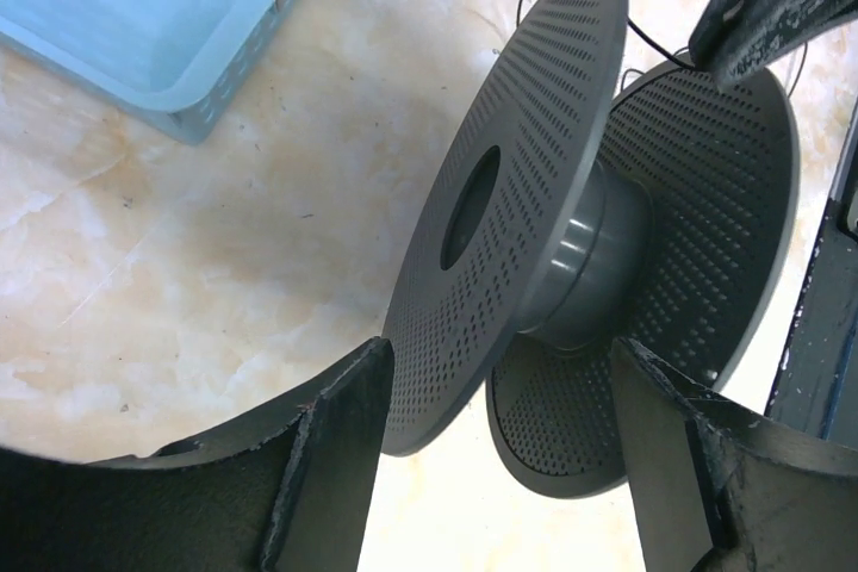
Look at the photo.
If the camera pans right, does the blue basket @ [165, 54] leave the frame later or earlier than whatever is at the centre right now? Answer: earlier
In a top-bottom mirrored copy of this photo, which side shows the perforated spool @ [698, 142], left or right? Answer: right
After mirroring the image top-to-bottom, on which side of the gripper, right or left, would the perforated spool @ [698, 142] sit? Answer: right
